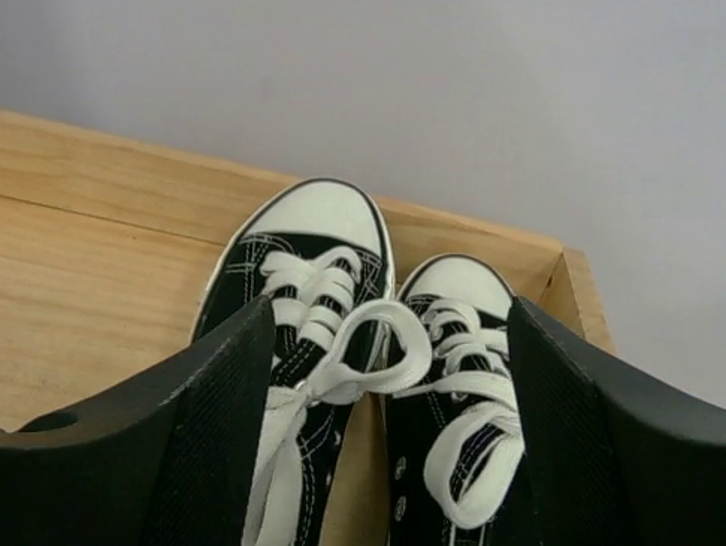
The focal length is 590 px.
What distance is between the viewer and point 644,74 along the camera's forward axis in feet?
1.28

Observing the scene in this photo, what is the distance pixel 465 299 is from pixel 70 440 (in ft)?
0.79

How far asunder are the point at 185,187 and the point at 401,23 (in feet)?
0.62

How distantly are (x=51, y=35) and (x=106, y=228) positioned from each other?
0.21 meters

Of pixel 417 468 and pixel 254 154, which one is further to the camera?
pixel 254 154

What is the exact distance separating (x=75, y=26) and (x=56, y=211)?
0.18 m

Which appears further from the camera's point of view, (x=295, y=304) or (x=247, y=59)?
(x=247, y=59)

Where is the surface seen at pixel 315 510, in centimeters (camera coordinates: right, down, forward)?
(-1.4, 7.4, 18.8)

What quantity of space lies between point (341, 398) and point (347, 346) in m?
0.02

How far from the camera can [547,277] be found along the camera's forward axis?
0.36 m

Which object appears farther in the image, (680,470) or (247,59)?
(247,59)

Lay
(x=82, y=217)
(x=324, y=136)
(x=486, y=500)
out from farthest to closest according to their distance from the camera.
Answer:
1. (x=324, y=136)
2. (x=82, y=217)
3. (x=486, y=500)

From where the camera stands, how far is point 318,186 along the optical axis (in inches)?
12.61

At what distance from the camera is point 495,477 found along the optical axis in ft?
0.62

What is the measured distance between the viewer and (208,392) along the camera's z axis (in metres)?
0.10

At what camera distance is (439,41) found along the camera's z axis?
1.335ft

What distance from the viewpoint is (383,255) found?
29.2 centimetres

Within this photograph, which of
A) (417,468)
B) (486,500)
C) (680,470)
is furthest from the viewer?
(417,468)

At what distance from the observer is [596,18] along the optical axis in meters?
0.38

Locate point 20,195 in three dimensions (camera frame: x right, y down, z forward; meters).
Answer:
(-0.204, -0.047, 0.360)

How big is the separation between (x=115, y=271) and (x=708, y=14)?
1.319 feet

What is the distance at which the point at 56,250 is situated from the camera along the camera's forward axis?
13.37 inches

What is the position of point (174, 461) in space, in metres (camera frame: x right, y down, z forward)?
(-0.027, 0.027, 0.086)
